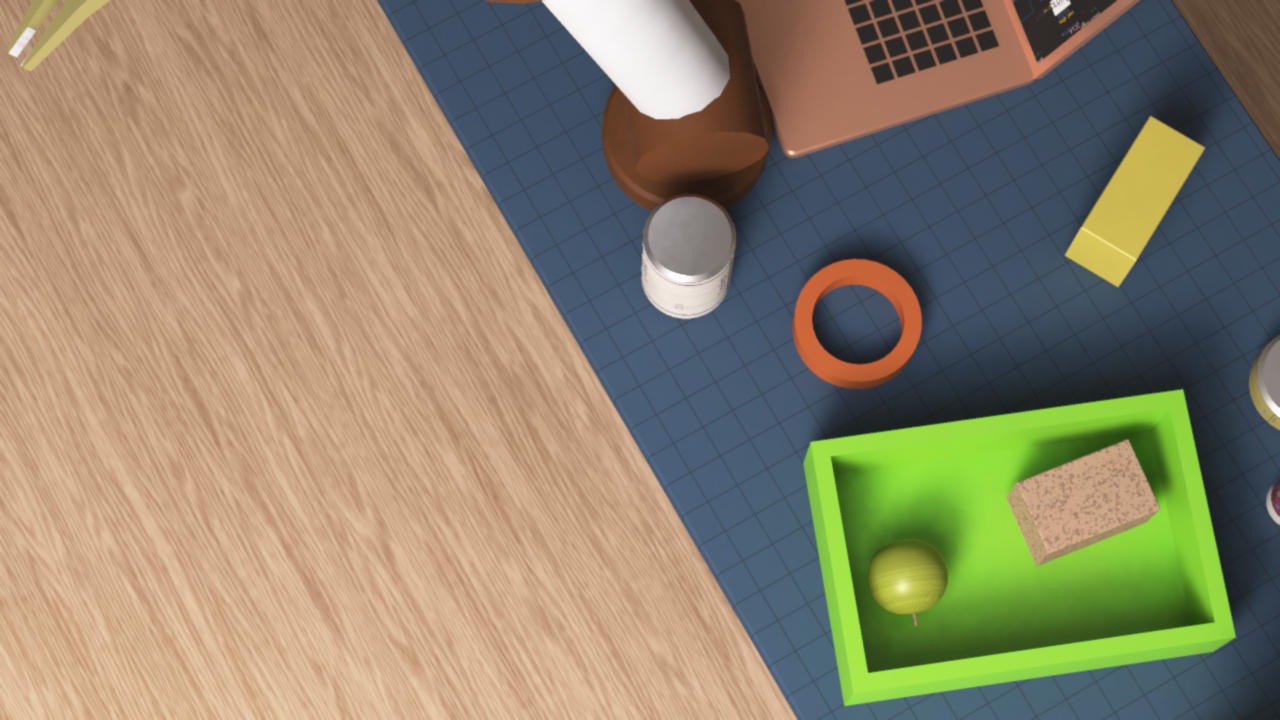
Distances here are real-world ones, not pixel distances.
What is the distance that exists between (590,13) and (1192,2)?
4.549ft

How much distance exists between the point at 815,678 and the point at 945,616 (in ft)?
0.38

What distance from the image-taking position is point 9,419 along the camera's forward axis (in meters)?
2.72

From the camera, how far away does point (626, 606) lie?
105.23 inches

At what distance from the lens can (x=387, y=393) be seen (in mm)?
2733

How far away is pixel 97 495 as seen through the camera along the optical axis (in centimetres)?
269.9

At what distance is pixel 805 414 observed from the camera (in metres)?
2.01

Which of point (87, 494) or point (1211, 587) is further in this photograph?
point (87, 494)

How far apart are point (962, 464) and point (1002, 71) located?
34.4 centimetres

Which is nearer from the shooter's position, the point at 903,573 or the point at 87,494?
the point at 903,573

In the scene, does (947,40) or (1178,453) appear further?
(947,40)

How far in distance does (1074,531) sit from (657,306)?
38.6 centimetres

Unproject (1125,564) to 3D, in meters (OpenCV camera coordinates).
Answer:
(0.393, 0.165, 1.977)

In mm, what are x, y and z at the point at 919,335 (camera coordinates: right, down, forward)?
(229, -20, 2004)

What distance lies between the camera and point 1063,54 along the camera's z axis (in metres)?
2.05

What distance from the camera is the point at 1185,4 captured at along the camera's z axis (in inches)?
112.97

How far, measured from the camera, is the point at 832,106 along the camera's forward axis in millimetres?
2069

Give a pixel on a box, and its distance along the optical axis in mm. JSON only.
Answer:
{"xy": [1134, 201], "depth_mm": 1984}
